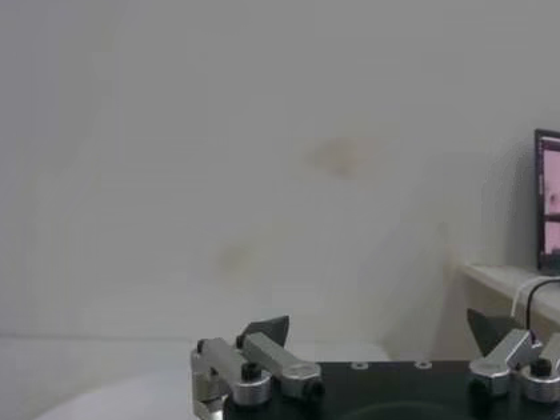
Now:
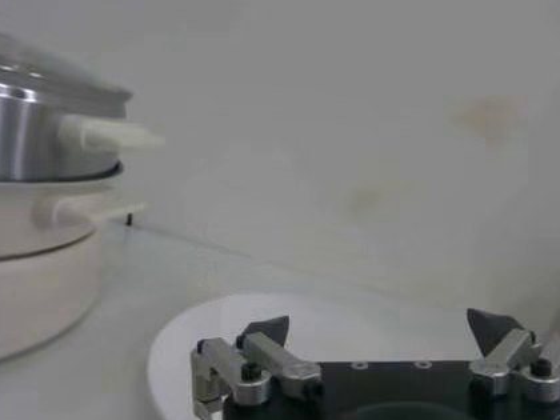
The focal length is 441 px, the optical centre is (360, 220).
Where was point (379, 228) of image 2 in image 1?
[253, 280]
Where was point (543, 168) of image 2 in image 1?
[395, 192]
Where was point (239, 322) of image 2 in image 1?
[95, 418]
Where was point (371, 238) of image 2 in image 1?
[247, 291]
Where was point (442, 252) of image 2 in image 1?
[319, 290]
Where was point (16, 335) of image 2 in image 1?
out of view
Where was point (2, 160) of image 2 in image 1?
out of view
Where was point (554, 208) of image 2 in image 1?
[413, 227]
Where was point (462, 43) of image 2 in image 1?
[295, 92]
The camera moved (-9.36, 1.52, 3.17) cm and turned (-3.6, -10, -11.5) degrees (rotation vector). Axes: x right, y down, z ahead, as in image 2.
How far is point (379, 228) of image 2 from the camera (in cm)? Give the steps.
In image 1: (253, 280)
Lens distortion: small
Without the rotation = (253, 280) rotated by (3.6, 10, 11.5) degrees = (325, 237)
Shift in x = 325 - 379 = -54 px
Pixels from centre = 325 - 360 = -35 px
Depth = (focal length * move right - pixels from centre * move ahead) / shift = (441 * (-9.36) - (-35) * 3.17) / (-54) = (-4127.76 - (-110.95)) / (-54) = -4016.81 / (-54) = 74.4 cm
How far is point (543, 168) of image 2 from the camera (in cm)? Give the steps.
In image 1: (395, 192)
Lens distortion: small
Without the rotation = (395, 192) rotated by (3.6, 10, 11.5) degrees = (482, 179)
Shift in x = 482 - 543 = -61 px
Pixels from centre = 482 - 360 = 122 px
Depth = (focal length * move right - pixels from centre * move ahead) / shift = (441 * (-9.36) - 122 * 3.17) / (-61) = (-4127.76 - 386.74) / (-61) = -4514.5 / (-61) = 74.0 cm
